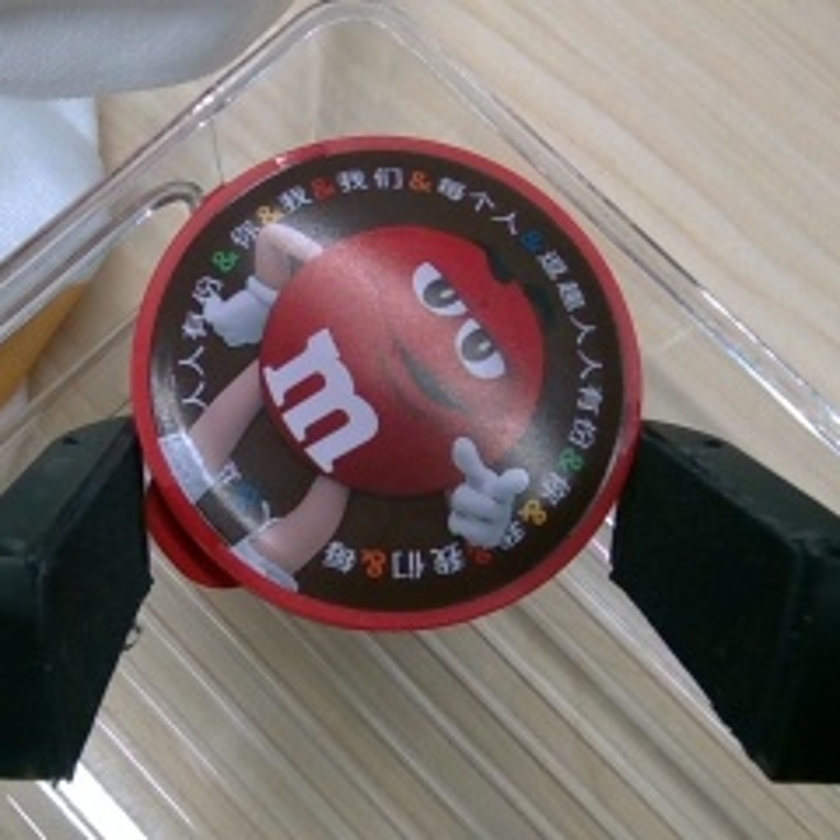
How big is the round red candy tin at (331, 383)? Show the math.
Actual size ≈ 5.6 cm
Opposite edges: (134, 383), (638, 383)
Size in pixels = 638 - 134 = 504 px
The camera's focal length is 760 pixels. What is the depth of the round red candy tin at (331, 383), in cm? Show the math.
Depth = focal length * actual size / size in pixels = 760 * 5.6 / 504 = 8.4 cm
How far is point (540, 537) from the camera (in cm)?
8.1
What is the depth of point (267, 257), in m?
0.085
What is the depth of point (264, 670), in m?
0.162
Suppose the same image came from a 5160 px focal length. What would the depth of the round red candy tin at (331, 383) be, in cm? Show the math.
Depth = focal length * actual size / size in pixels = 5160 * 5.6 / 504 = 57.3 cm
